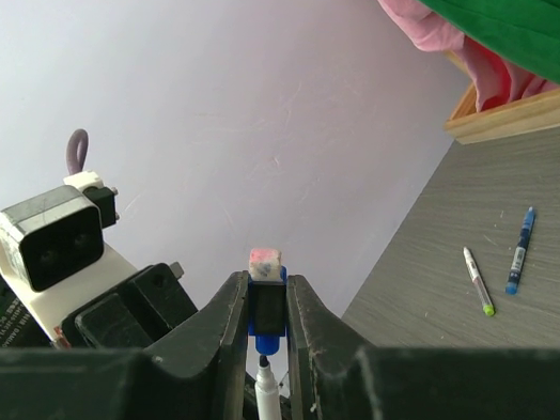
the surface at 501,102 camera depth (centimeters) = 63.1
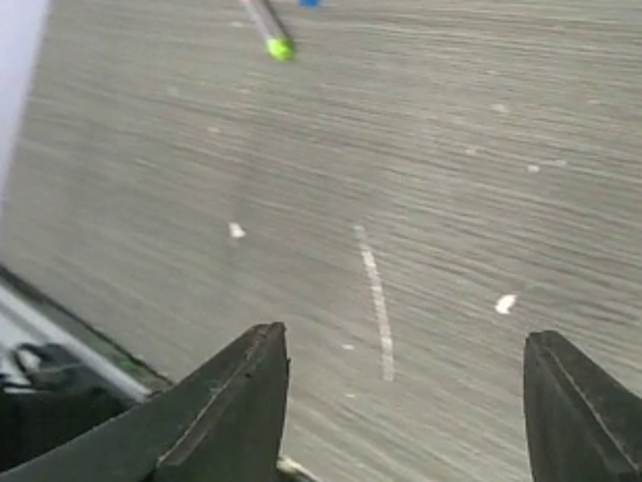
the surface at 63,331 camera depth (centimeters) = 59.8
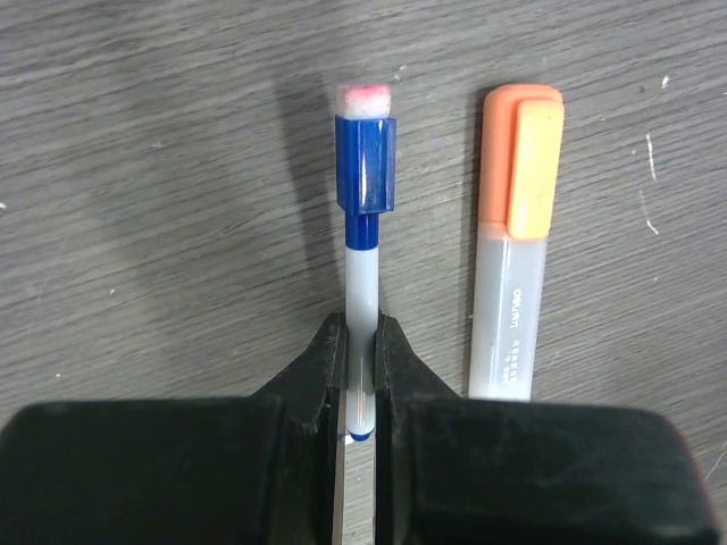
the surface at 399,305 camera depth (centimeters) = 15.4
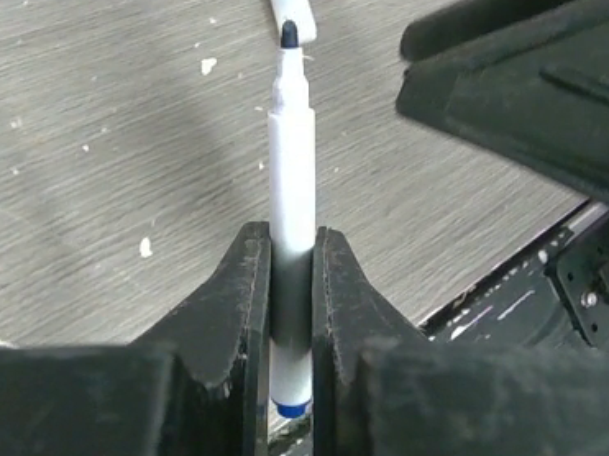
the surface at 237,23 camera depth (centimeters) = 36.2
